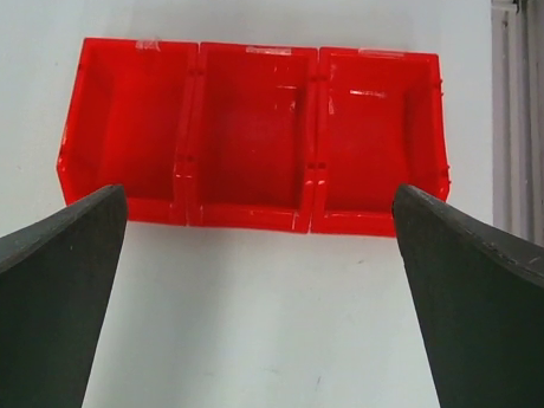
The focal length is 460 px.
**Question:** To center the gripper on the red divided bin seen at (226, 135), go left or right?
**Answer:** Relative to the gripper, the red divided bin seen at (226, 135) is on the left.

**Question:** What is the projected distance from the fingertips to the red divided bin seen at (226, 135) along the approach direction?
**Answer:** The forward distance from the fingertips along the approach axis to the red divided bin seen at (226, 135) is 249 millimeters.

